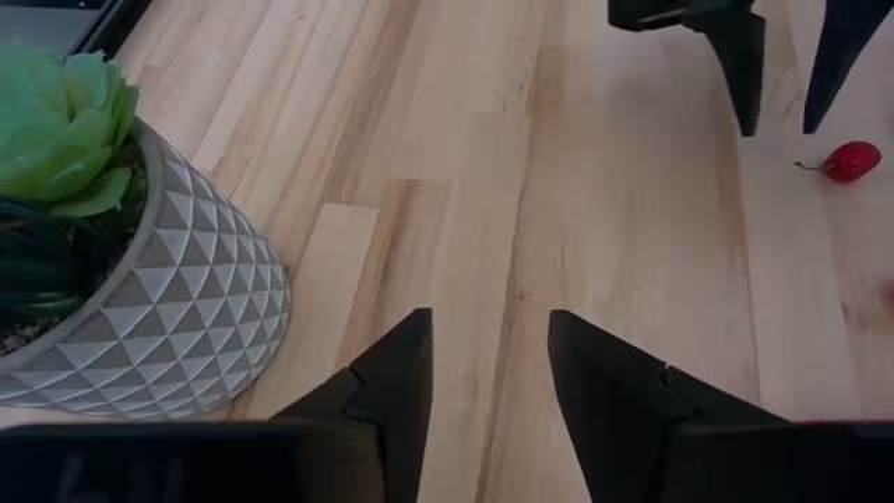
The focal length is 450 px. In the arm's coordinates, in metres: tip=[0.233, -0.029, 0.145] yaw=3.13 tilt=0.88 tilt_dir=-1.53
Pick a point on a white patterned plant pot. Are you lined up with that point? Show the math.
White patterned plant pot: at (169, 341)
Spot straight below the gripper: (489, 436)
Gap right in the picture ≈ -0.136 m
Gap up in the picture ≈ 0.027 m
Picture right, in the arm's axes = (cos(yaw), sin(yaw)) = (cos(3.13), sin(3.13)) = (-1.000, 0.012)
Picture up, in the arm's axes = (-sin(yaw), cos(yaw)) = (-0.012, -1.000)
Move = gap right · picture right + gap up · picture up = -0.136 · (-1.000, 0.012) + 0.027 · (-0.012, -1.000) = (0.136, -0.029) m
Goal = tip + move = (0.233, -0.029) + (0.136, -0.029) = (0.369, -0.058) m
Distance to move = √(0.136² + (-0.029)²) = 0.139 m
Lined up (within 0.02 m)? 0.139 ≥ 0.02, so no
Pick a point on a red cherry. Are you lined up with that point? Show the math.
Red cherry: at (855, 159)
Spot straight below the gripper: (489, 436)
Gap right in the picture ≈ 0.228 m
Gap up in the picture ≈ 0.148 m
Picture right, in the arm's axes = (cos(yaw), sin(yaw)) = (cos(3.13), sin(3.13)) = (-1.000, 0.012)
Picture up, in the arm's axes = (-sin(yaw), cos(yaw)) = (-0.012, -1.000)
Move = gap right · picture right + gap up · picture up = 0.228 · (-1.000, 0.012) + 0.148 · (-0.012, -1.000) = (-0.230, -0.145) m
Goal = tip + move = (0.233, -0.029) + (-0.230, -0.145) = (0.003, -0.174) m
Distance to move = √((-0.230)² + (-0.145)²) = 0.272 m
Lined up (within 0.02 m)? 0.272 ≥ 0.02, so no
